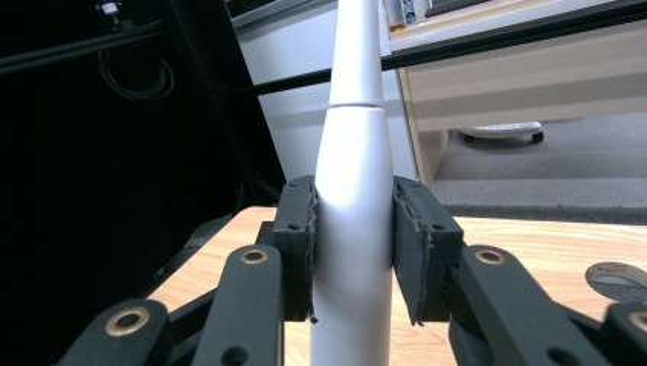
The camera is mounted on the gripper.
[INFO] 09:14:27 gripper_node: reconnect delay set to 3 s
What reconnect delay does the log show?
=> 3 seconds
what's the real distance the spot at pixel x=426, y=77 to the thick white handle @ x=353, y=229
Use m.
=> 1.30 meters
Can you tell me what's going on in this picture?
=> A dark two-jawed gripper is holding a smooth white object upright, with a light wooden surface behind it. The left side of the background is very dark, while the right side shows pale panels and a grey floor.
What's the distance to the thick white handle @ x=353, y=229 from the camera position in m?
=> 0.09 meters
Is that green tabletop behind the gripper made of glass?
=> No, the tabletop is a light wood colour with a visible grain, not green glass.
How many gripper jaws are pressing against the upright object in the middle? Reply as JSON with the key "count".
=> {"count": 2}
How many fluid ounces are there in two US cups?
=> Two US cups hold 16 US fluid ounces.
